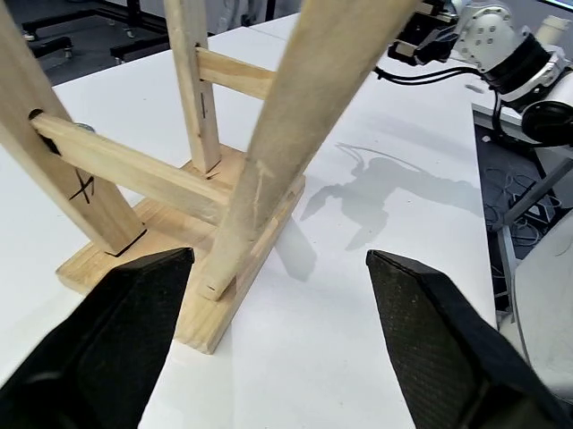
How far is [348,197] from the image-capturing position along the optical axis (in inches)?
14.99

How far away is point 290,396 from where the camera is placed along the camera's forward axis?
0.21 meters

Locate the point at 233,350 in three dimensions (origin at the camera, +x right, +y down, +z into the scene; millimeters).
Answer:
(-43, 96, 222)

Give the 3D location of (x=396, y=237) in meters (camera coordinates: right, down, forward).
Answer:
(0.141, 0.005, 0.347)

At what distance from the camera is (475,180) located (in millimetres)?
474

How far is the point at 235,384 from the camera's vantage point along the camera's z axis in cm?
20.7

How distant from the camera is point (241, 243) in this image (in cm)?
14.7

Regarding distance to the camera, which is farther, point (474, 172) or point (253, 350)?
point (474, 172)

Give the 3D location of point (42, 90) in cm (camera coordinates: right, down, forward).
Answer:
(-12.7, -7.5, 14.0)

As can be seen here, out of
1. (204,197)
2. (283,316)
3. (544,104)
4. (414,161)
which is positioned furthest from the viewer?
(414,161)

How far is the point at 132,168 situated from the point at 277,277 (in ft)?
0.56

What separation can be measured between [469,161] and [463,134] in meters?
0.12

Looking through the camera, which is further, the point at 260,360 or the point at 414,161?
the point at 414,161

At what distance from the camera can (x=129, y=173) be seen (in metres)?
0.14

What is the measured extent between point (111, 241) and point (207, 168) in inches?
5.43

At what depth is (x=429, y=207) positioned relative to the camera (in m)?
0.40

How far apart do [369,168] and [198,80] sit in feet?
0.93

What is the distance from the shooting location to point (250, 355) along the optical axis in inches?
8.74

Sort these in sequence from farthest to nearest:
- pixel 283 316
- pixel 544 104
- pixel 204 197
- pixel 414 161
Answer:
pixel 414 161 → pixel 544 104 → pixel 283 316 → pixel 204 197

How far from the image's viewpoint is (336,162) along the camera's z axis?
431mm

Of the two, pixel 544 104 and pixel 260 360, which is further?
pixel 544 104

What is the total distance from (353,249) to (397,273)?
0.24 metres

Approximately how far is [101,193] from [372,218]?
0.30m
